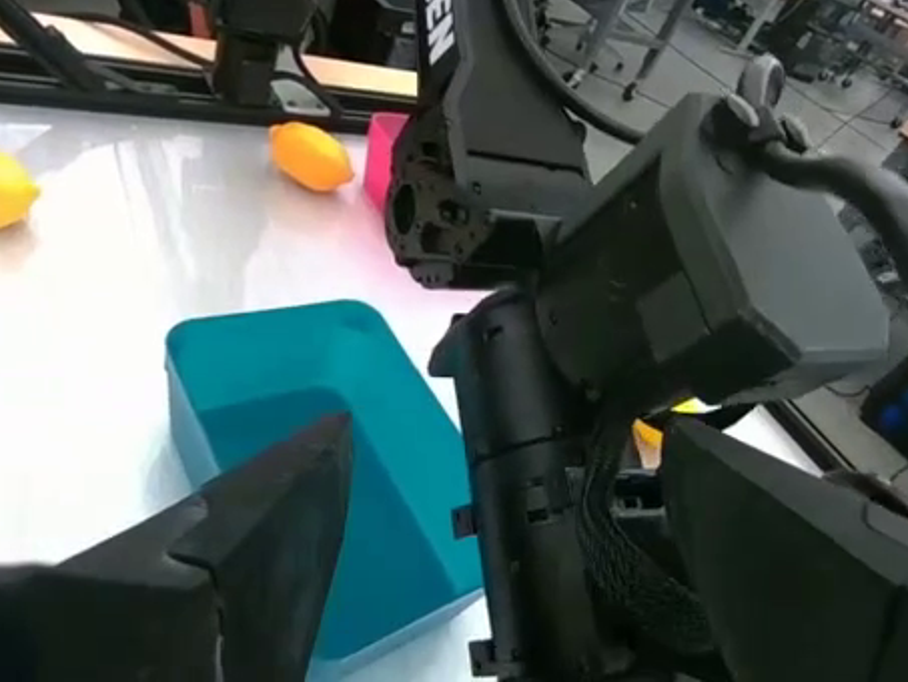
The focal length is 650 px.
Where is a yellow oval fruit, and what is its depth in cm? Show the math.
Location: (309, 153)
Opposite edges: (272, 128), (347, 182)
Apparent size = sqrt((347 - 272)^2 + (182 - 128)^2) = 92 px
True size ≈ 7.7 cm
Depth = focal length * true size / apparent size = 650 * 7.7 / 92 = 54.4 cm
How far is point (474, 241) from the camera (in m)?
0.20
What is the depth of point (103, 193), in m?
0.49
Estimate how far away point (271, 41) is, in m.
0.59
